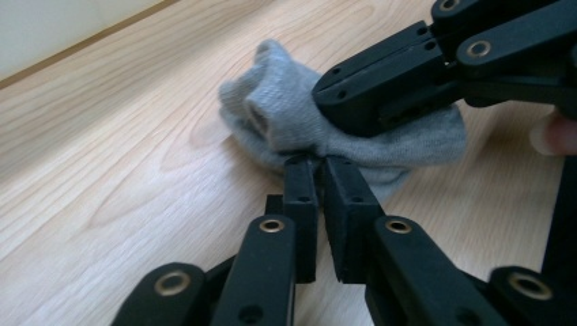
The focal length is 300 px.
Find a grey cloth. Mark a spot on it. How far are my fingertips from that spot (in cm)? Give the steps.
Where the fingertips would meet: pixel (313, 182), depth ~ 11.4 cm
Grey cloth: pixel (275, 120), depth ~ 8.0 cm
Forward = object depth - fingertip depth = 8.0 - 11.4 = -3.4 cm
Right of the fingertips ~ -1.3 cm
Down from the fingertips ~ -1.9 cm
Total distance = sqrt(forward**2 + right**2 + down**2) = sqrt((-3.4)**2 + (-1.3)**2 + (-1.9)**2) = 4.1 cm
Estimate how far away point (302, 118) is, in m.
0.084
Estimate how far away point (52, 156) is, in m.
0.111
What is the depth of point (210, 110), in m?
0.133
